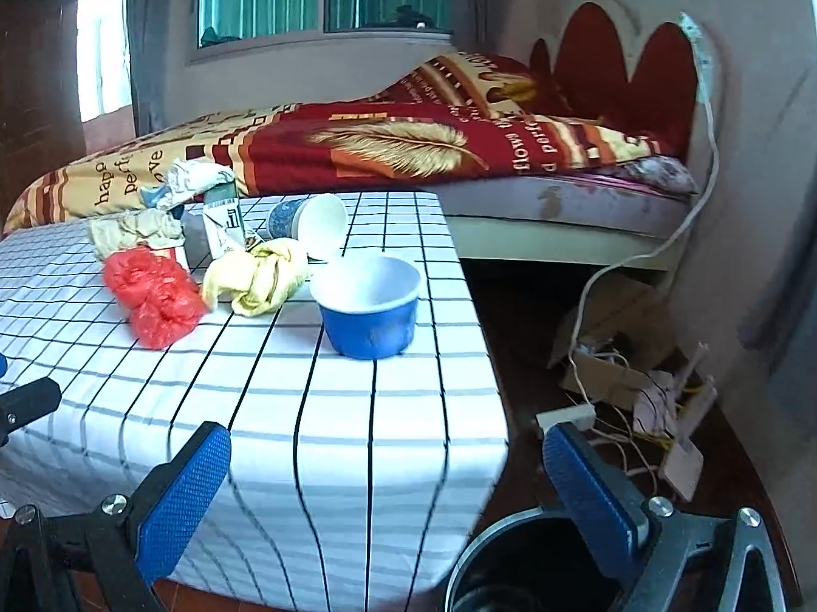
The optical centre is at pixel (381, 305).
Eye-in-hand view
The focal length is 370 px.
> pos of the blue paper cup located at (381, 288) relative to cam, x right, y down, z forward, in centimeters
(-0.5, -2.2, 30.1)
